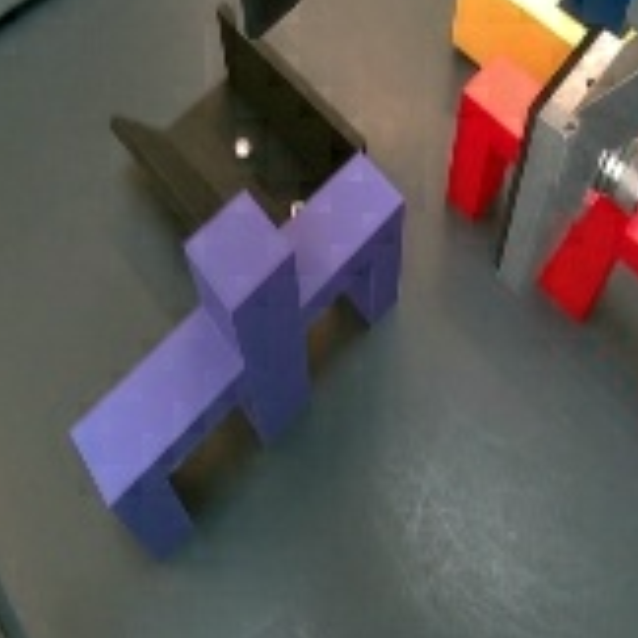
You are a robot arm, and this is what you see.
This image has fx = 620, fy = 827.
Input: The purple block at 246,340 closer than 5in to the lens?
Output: no
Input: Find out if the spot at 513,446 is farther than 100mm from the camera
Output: yes
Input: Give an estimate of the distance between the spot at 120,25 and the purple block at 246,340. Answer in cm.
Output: approximately 27.1cm
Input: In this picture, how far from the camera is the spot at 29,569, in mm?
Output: approximately 295mm
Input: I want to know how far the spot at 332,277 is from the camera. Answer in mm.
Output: approximately 267mm
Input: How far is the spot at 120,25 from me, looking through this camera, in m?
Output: approximately 0.427m
